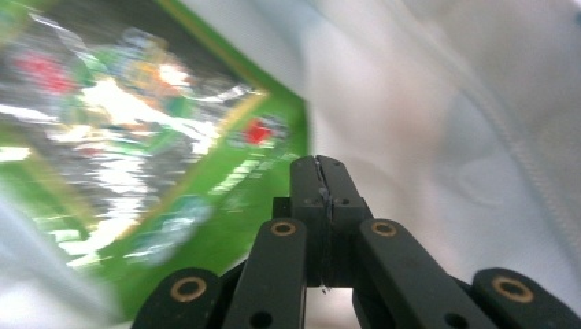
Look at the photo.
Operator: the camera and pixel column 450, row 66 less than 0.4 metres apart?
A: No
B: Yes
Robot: B: Yes
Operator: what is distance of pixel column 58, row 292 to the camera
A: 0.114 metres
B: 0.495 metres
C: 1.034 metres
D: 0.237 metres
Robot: A: 0.114 metres
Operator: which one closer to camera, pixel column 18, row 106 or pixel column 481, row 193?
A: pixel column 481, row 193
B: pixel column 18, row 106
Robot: B: pixel column 18, row 106
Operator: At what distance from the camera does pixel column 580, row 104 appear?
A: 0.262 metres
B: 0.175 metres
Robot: B: 0.175 metres
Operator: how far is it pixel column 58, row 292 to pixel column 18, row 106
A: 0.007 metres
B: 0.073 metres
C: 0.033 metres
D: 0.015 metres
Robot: B: 0.073 metres
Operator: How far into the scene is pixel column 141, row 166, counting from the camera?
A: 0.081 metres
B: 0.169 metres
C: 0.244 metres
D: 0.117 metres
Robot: D: 0.117 metres
